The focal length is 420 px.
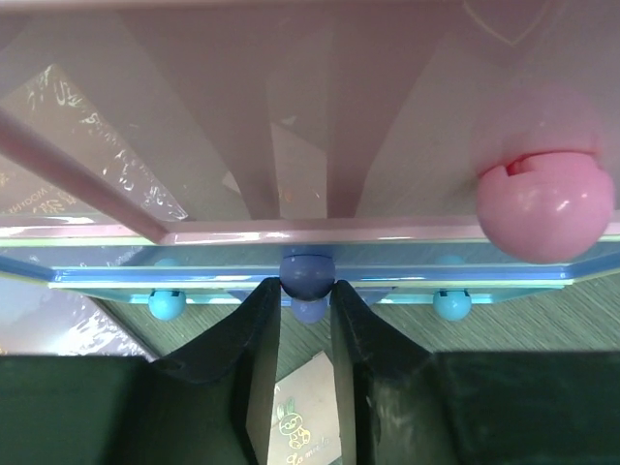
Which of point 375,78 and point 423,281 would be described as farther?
point 423,281

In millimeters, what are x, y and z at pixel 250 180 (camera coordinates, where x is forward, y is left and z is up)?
(74, 10, 9)

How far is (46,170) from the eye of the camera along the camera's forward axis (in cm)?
6.3

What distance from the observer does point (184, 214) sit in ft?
0.30

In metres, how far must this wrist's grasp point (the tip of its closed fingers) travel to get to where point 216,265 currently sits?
0.04

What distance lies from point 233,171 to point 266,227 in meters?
0.03

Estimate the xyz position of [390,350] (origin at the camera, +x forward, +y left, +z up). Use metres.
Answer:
(0.082, -0.016, -0.023)

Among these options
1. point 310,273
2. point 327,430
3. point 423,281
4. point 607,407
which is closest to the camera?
point 607,407

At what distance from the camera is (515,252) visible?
64 millimetres

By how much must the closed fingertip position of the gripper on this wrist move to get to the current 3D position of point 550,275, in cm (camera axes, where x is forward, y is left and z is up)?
(2.0, -10.1, 0.2)

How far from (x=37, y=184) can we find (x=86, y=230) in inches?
0.98

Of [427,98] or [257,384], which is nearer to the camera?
[427,98]

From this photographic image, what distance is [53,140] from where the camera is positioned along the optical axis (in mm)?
61

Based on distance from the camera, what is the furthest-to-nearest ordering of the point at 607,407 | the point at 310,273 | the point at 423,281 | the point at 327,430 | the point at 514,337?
the point at 514,337
the point at 327,430
the point at 423,281
the point at 310,273
the point at 607,407

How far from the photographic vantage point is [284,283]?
0.461 feet

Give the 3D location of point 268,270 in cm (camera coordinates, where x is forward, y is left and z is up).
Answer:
(16.5, 1.6, -1.5)

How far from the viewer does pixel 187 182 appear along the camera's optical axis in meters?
0.07

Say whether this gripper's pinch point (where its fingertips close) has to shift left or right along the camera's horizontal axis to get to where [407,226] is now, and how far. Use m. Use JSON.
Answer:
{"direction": "right", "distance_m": 0.024}

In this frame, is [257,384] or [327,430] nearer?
[257,384]

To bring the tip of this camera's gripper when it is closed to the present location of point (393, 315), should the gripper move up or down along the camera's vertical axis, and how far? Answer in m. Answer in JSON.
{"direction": "down", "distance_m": 0.030}

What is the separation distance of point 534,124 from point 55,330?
0.913 ft

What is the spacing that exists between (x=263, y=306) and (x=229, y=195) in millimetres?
41

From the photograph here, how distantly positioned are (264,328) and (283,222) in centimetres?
2.5

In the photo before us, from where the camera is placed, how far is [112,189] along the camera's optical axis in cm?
7.7

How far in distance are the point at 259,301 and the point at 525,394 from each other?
89 mm

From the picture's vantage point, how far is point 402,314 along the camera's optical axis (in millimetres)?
254

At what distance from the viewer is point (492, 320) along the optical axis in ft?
0.83
